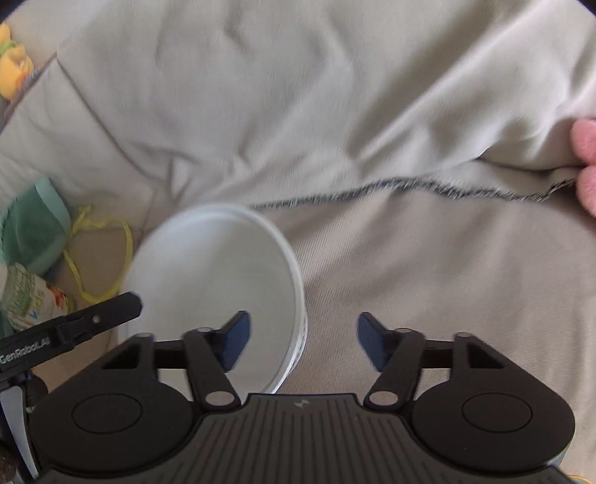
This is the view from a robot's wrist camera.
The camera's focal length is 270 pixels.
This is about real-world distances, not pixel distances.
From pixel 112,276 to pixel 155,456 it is 15.5 inches.
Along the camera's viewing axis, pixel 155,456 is 1.4 inches out.
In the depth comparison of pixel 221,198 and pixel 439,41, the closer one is pixel 439,41.
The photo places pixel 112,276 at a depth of 13.3 inches.
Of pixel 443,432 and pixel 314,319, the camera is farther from pixel 314,319.
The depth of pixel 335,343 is 7.9 inches.
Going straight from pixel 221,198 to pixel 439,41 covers 10.8 inches.
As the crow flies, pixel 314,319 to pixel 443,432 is 6.8 inches.
